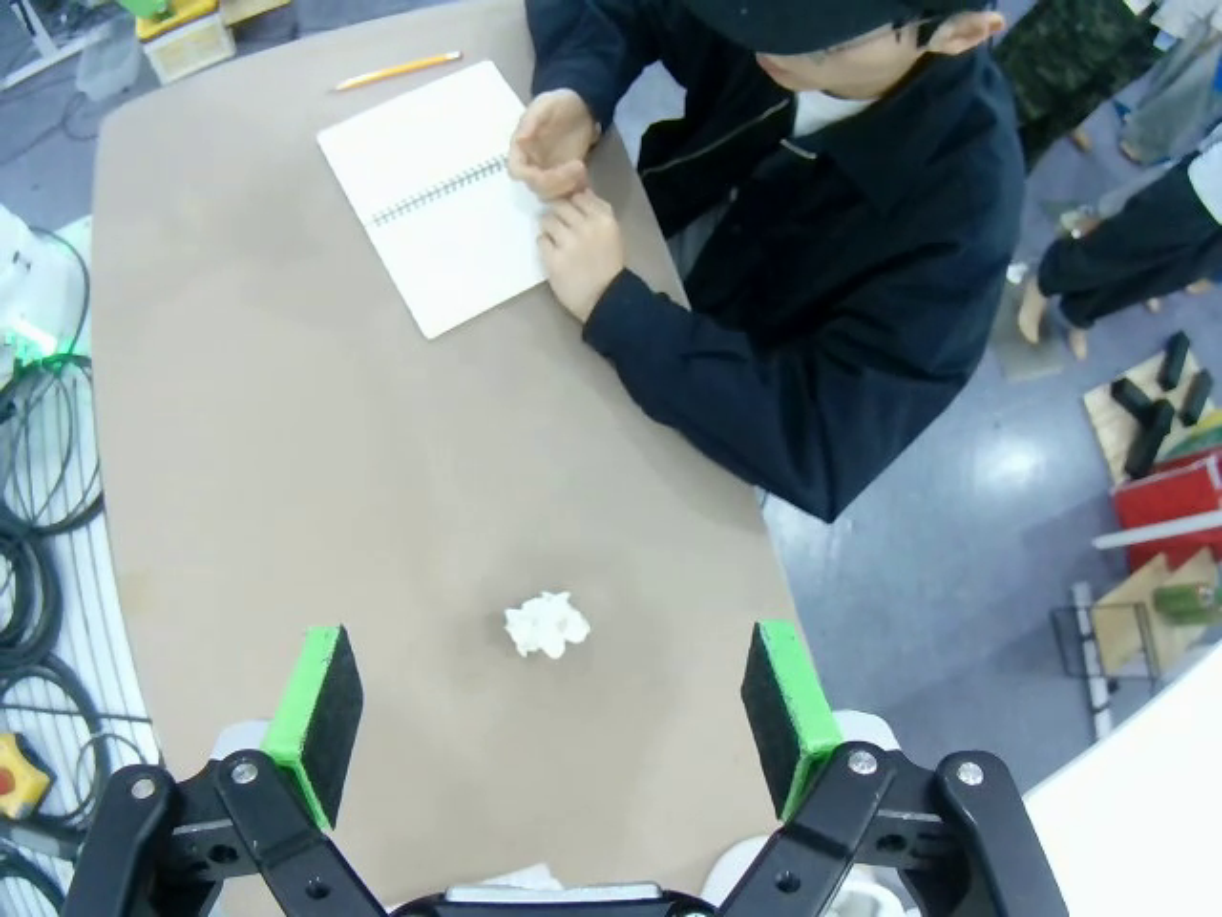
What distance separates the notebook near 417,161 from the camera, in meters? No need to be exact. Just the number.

0.64

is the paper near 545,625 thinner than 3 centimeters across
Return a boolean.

False

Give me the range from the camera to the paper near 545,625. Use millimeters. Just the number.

560

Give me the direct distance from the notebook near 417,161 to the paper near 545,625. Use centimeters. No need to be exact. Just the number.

47

